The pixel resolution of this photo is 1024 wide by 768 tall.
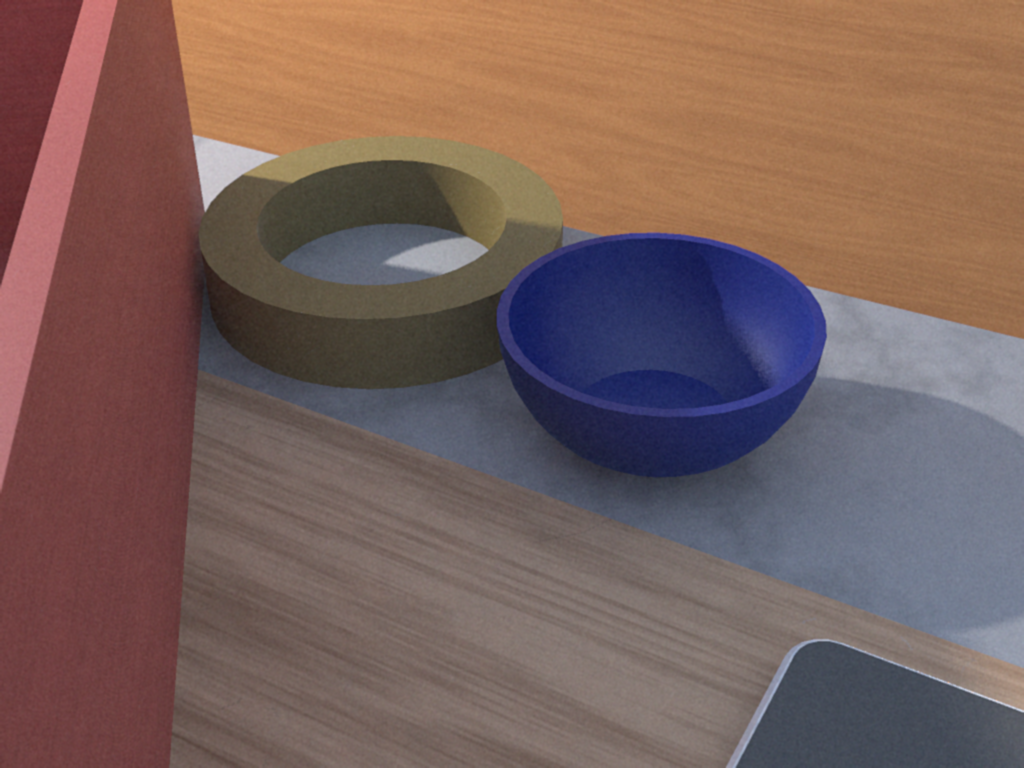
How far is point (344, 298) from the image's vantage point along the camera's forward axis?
38.7cm

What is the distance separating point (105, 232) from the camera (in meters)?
0.269

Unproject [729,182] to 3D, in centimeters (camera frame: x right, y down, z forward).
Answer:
(10.4, -9.7, 66.4)

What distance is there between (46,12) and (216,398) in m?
0.126

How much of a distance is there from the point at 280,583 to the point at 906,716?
145 millimetres

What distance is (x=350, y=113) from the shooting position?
74.8 centimetres

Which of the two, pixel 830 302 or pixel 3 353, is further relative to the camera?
pixel 830 302

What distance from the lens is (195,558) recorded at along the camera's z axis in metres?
0.338

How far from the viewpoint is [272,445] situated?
37.3 cm

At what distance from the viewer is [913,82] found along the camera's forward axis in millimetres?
596

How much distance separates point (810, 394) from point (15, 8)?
0.838 ft

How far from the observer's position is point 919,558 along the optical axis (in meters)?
0.337

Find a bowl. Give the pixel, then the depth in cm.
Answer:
[660,349], 39.4 cm

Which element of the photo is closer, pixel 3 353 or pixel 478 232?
pixel 3 353

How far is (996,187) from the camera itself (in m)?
0.605

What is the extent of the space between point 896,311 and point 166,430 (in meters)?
0.224

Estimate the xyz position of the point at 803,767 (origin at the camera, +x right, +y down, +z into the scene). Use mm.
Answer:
(58, 77, 277)

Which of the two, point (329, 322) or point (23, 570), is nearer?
point (23, 570)
